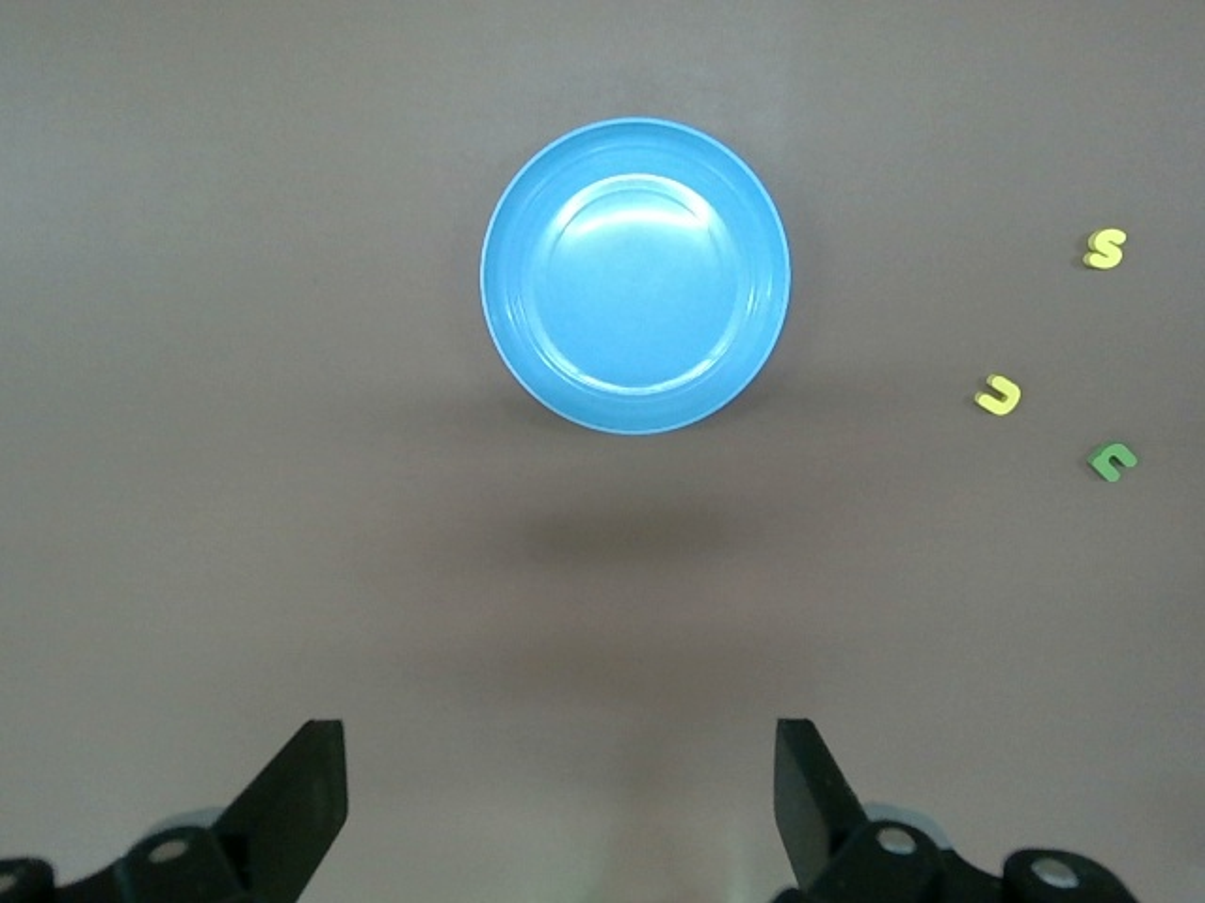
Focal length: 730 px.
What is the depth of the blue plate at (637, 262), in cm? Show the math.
Physical span ≈ 19.8 cm
Edges: (634, 119), (634, 433)
Span in pixels = 433 - 119 = 314 px
Distance from the camera = focal length × physical span / span in pixels = 730 × 19.8 / 314 = 46.0 cm
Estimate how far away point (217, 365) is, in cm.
51.8
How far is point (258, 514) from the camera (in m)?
0.55
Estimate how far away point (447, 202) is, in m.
0.48
